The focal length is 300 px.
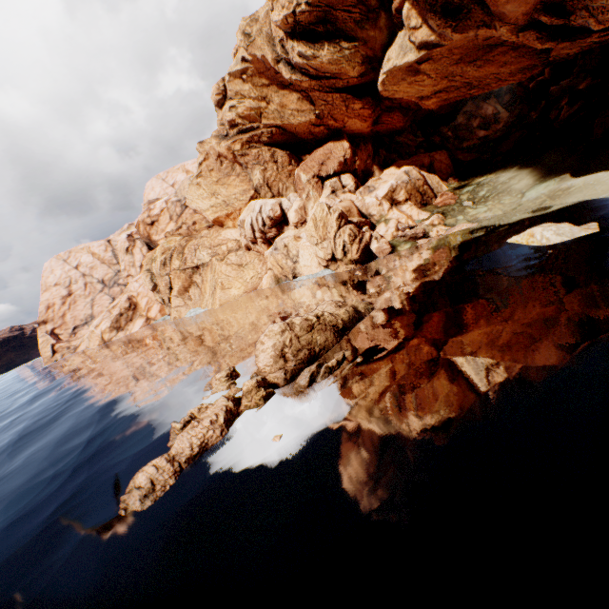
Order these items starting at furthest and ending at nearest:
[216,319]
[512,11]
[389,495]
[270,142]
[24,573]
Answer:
[270,142] → [216,319] → [512,11] → [24,573] → [389,495]

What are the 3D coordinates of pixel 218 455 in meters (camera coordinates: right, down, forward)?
(-3.54, 6.20, 12.51)

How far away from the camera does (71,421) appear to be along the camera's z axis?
25.0 m

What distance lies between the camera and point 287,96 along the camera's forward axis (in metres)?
42.5

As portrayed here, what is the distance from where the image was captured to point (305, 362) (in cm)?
1641

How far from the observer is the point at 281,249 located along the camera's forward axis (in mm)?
45188

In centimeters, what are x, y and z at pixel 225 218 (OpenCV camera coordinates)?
(-1565, -1716, 6069)

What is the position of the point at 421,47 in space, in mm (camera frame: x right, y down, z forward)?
(10581, -23365, 27641)

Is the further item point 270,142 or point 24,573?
point 270,142

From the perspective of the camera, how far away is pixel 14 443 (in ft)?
83.7

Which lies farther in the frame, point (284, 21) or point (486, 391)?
point (284, 21)

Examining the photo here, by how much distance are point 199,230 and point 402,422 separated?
67.7m

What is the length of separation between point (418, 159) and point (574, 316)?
39.1 m

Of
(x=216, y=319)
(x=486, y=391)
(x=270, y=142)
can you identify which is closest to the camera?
(x=486, y=391)

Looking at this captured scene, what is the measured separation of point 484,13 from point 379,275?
21143 mm

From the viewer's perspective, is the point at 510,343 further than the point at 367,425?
Yes

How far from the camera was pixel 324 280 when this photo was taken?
36.3 metres

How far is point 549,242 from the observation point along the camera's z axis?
745 inches

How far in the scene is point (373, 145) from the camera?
51969mm

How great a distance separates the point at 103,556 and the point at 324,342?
12400mm

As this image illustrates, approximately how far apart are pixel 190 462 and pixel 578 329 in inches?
616

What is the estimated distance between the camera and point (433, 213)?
124 feet

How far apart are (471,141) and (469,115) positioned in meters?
4.76
